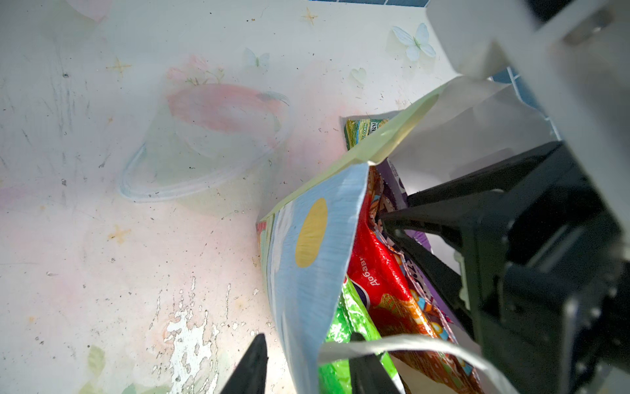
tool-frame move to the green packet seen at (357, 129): 8.3 cm to the right, 3.7 cm up, 31.8 cm forward
